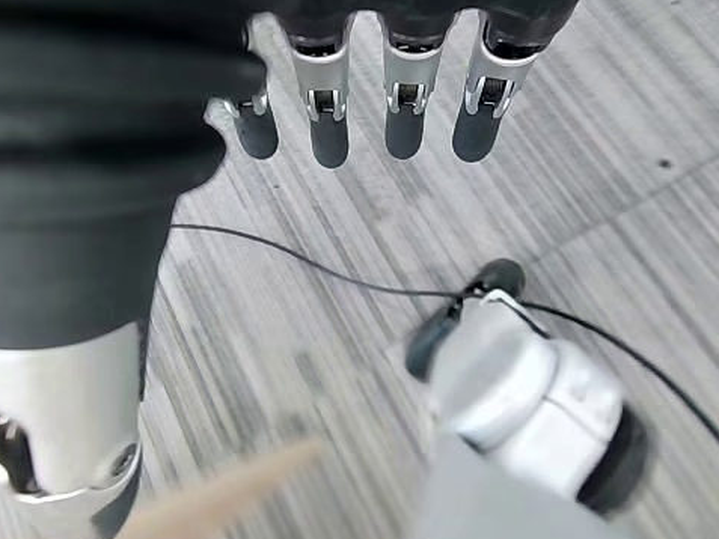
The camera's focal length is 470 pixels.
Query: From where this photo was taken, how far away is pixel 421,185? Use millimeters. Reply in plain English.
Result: It's roughly 648 millimeters from the lens.
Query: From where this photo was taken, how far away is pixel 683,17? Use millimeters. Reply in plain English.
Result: It's roughly 619 millimeters from the lens.
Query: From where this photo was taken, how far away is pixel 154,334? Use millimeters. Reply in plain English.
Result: It's roughly 696 millimeters from the lens.
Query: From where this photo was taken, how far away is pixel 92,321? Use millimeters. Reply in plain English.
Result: It's roughly 58 millimeters from the lens.
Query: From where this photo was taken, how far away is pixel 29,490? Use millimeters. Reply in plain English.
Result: It's roughly 71 millimeters from the lens.
